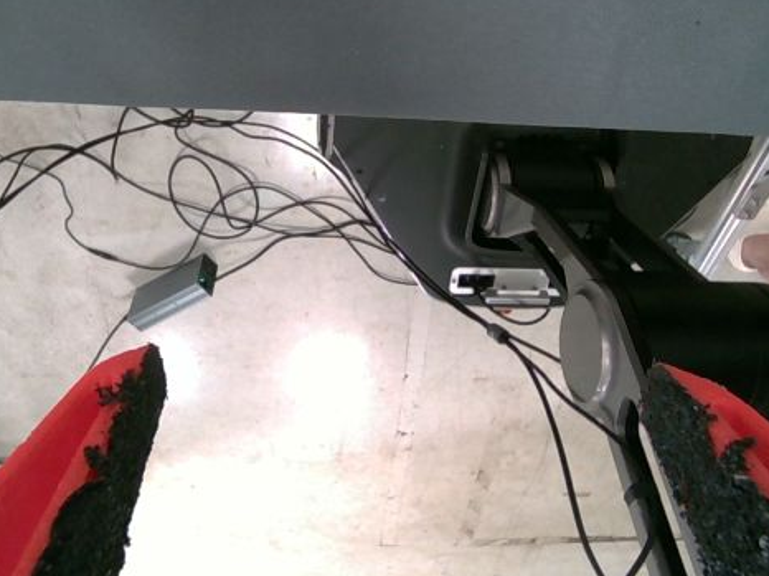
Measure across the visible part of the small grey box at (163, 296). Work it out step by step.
Physical span ≈ 22.7 cm
Endpoints: (129, 314), (217, 269)
Span in the image = sqrt((217 - 129)^2 + (314 - 269)^2) = 99 px
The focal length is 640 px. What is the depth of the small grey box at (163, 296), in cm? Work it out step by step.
Distance = focal length * physical span / span in the image = 640 * 22.7 / 99 = 146.7 cm
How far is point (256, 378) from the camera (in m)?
1.717
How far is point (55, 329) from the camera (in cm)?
158.0
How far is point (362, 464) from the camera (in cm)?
197.9
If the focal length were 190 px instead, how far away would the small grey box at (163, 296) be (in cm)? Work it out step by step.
Distance = focal length * physical span / span in the image = 190 * 22.7 / 99 = 43.6 cm
